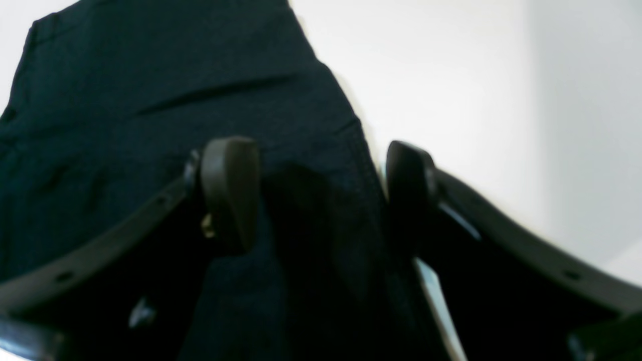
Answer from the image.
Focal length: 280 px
The distance from the camera to the spot at pixel [5, 50] is 21 cm.
